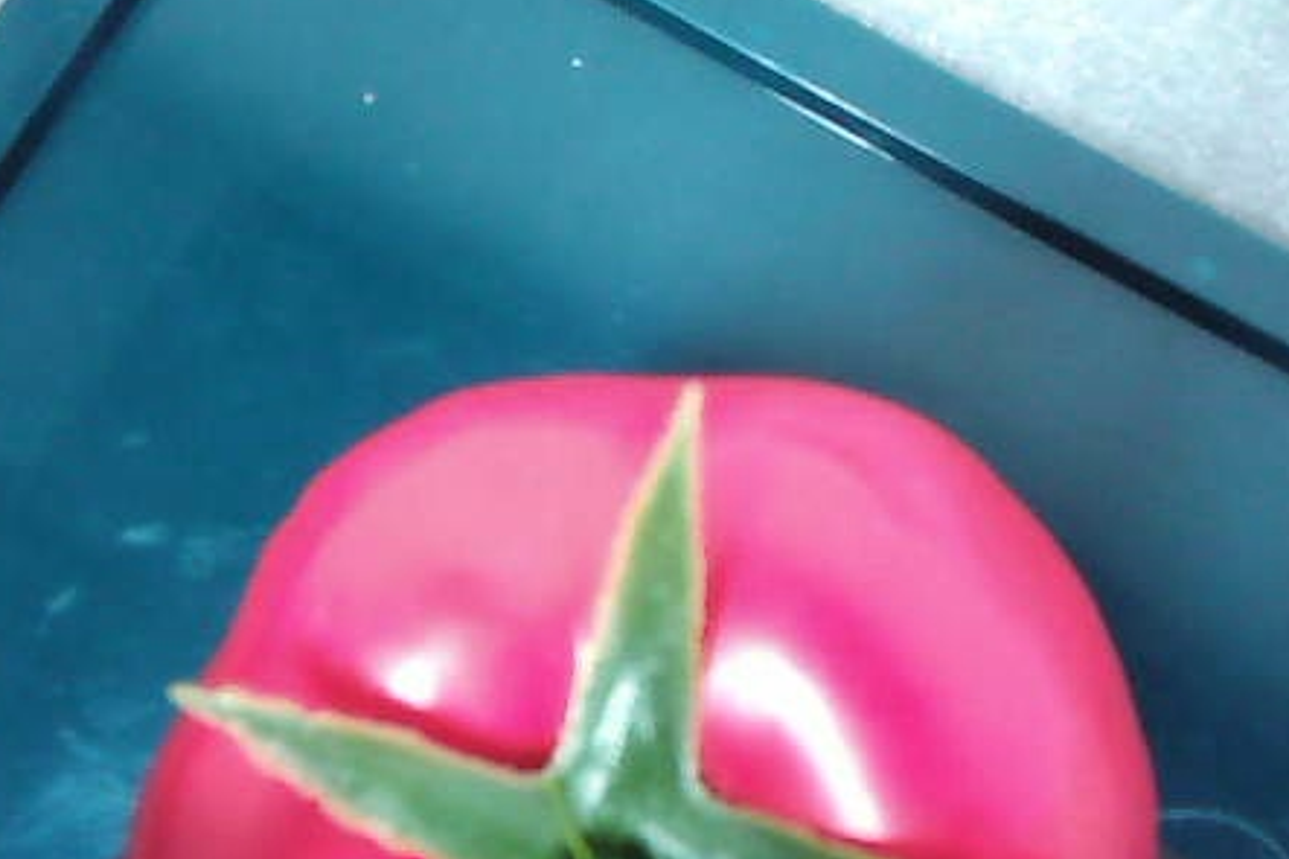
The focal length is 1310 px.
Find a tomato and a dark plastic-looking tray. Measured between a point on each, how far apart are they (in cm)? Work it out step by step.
Tomato: at (647, 810), depth: about 6.9 cm
Dark plastic-looking tray: at (356, 120), depth: about 15.3 cm
Gap across the image: about 6.9 cm
Depth gap = 15.3 - 6.9 = 8.4 cm
Distance = sqrt(gap across the image^2 + depth gap^2) = sqrt(6.9^2 + 8.4^2) = 10.9 cm
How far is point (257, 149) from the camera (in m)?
0.153
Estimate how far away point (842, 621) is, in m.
0.073
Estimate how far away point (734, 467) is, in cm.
7.9
